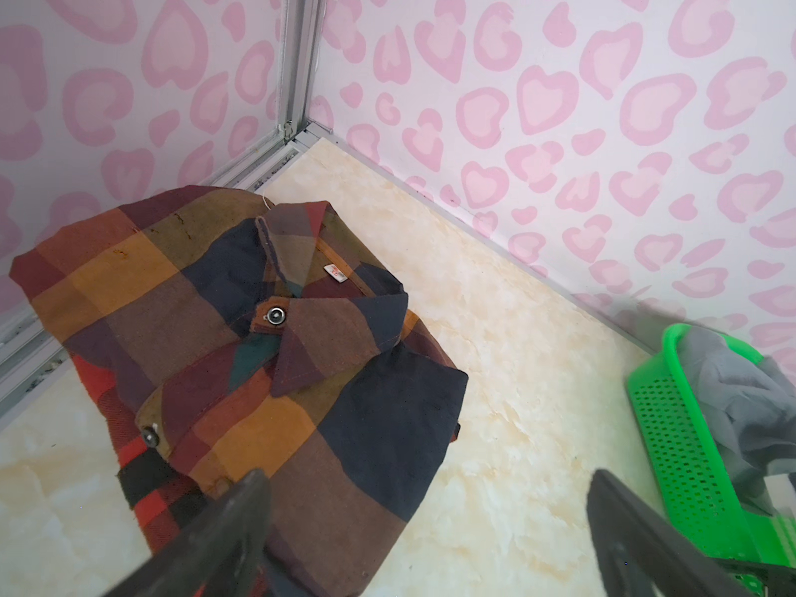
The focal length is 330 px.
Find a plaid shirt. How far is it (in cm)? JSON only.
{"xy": [320, 396], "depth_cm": 22.8}
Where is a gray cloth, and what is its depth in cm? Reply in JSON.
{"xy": [761, 426], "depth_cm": 41.6}
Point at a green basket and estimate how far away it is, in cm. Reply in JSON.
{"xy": [732, 533], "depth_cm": 33.9}
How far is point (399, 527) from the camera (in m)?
0.21
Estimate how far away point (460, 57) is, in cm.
40.2
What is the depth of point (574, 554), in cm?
34.7
